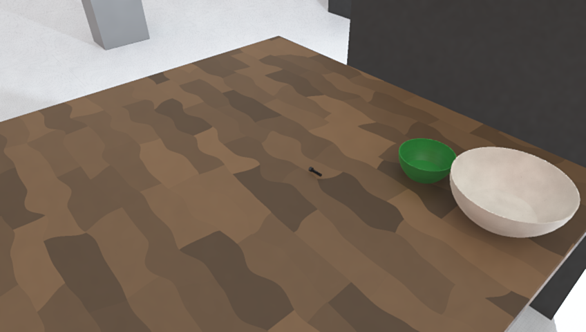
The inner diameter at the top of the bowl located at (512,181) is 154 mm.
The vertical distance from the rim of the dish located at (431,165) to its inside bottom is 33 mm.
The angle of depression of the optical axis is 38 degrees.
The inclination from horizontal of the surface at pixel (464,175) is 56 degrees.
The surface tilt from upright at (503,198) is 90 degrees.
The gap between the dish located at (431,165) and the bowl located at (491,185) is 10 mm.
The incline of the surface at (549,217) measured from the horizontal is 48 degrees.
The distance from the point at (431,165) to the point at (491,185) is 94 mm.
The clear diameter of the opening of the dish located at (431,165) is 83 mm.
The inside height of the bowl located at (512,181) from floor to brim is 55 mm.
